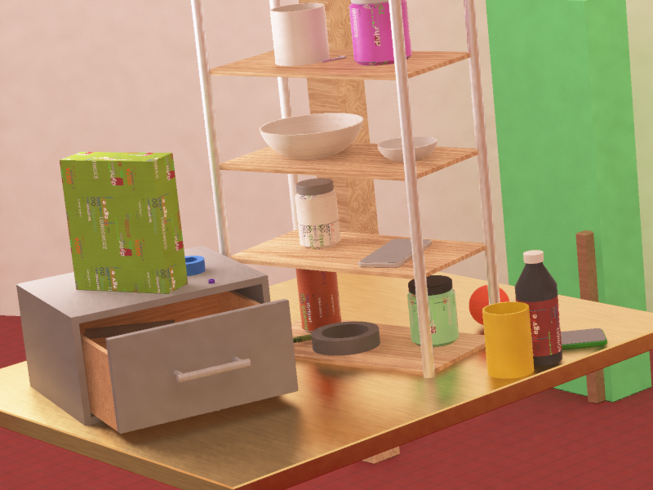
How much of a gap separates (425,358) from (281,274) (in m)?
2.901

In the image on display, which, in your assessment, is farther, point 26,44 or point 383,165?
point 26,44

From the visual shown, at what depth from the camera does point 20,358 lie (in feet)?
20.501

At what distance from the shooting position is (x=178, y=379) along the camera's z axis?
10.533 feet

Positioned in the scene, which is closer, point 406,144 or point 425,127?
point 406,144

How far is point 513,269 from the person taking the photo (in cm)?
552.1

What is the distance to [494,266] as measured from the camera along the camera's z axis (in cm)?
349.3

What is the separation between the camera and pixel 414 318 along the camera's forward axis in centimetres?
350.3

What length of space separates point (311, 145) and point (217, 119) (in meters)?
2.779

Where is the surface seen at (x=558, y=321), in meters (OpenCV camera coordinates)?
(0.351, 0.115, 3.383)

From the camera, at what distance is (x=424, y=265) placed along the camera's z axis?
10.947ft

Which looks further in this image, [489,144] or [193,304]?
[489,144]

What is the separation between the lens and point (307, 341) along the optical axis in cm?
360.6

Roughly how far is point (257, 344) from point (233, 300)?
19.8cm

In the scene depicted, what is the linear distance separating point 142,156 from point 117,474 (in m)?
1.993

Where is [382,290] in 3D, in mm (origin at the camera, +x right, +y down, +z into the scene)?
(97, 79, 3894)

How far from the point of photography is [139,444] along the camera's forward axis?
3205 millimetres
